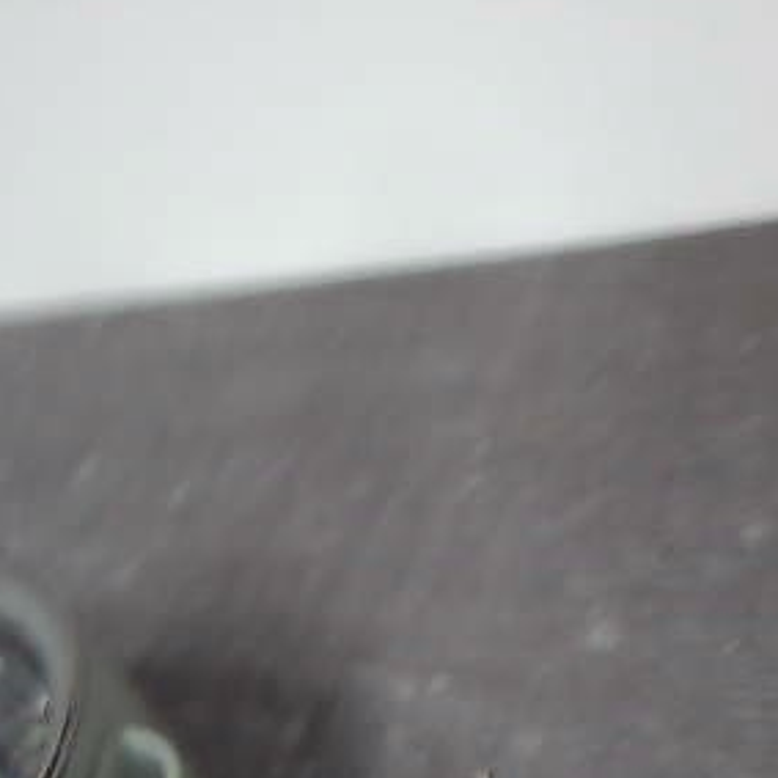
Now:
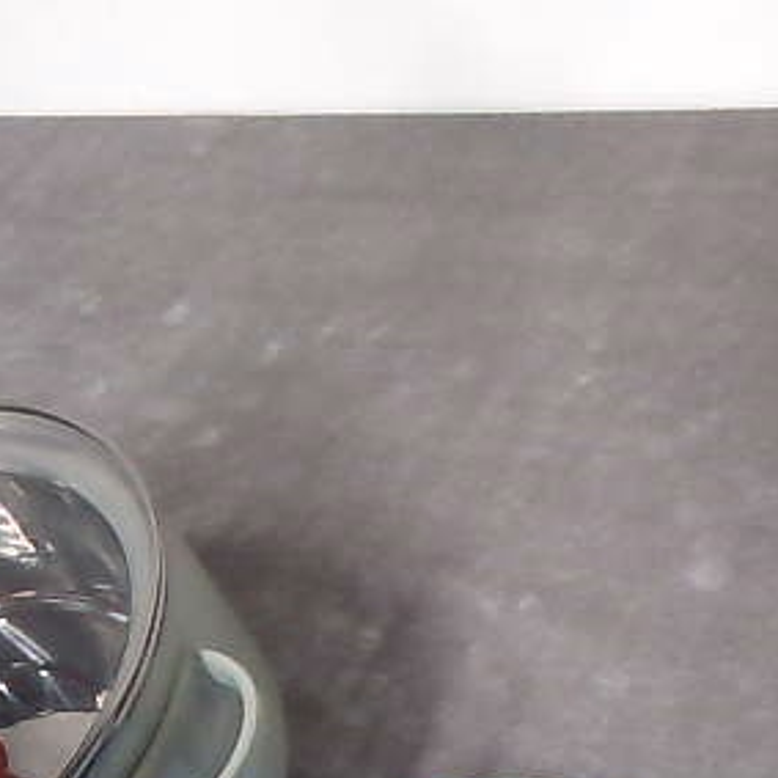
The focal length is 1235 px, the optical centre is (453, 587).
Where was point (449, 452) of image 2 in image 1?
[353, 560]
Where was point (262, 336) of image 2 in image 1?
[167, 481]
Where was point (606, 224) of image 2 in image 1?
[478, 349]
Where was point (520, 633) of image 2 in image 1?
[435, 711]
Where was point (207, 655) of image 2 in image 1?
[127, 735]
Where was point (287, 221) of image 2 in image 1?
[183, 380]
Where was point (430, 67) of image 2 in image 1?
[304, 234]
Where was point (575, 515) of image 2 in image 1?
[476, 600]
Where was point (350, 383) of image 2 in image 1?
[254, 512]
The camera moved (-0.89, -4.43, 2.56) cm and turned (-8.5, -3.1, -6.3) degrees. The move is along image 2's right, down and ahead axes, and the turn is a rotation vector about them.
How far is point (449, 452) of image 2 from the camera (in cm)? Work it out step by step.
In image 1: (353, 560)
Lens distortion: small
Corrected for the turn = (353, 560) rotated by (8.5, 3.1, 6.3) degrees = (433, 368)
Disparity in y = 368 − 452 = -84 px
Pixels from centre = 368 − 587 = -219 px
Depth = (focal length × move down − pixels from centre × move ahead) ÷ disparity = (1235 × (-4.43) − (-219) × 2.56) ÷ (-84) = (-5471.05 − (-560.64)) ÷ (-84) = -4910.41 ÷ (-84) = 58.5 cm
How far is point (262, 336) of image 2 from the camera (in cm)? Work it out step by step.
In image 1: (167, 481)
Lens distortion: small
Corrected for the turn = (167, 481) rotated by (8.5, 3.1, 6.3) degrees = (254, 267)
Disparity in y = 267 − 336 = -69 px
Pixels from centre = 267 − 587 = -320 px
Depth = (focal length × move down − pixels from centre × move ahead) ÷ disparity = (1235 × (-4.43) − (-320) × 2.56) ÷ (-69) = (-5471.05 − (-819.2)) ÷ (-69) = -4651.85 ÷ (-69) = 67.4 cm
